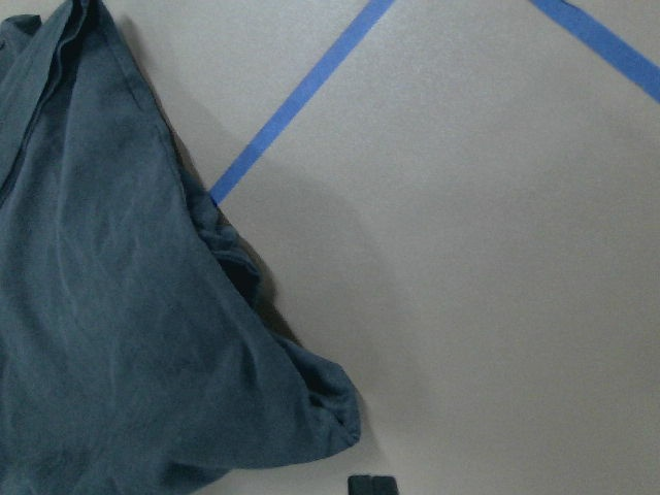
Need depth of the surface at 183,23 from the camera.
A) 524 mm
B) 1940 mm
C) 1008 mm
D) 272 mm
D)
What is the depth value of the surface at 510,172?
A) 205 mm
B) 73 mm
C) 103 mm
D) 146 mm
A)
The surface at 401,476: less than 140 mm from camera?
A) Yes
B) No
B)
How far back from the lens is the surface at 625,385?
A) 188 mm
B) 386 mm
A)
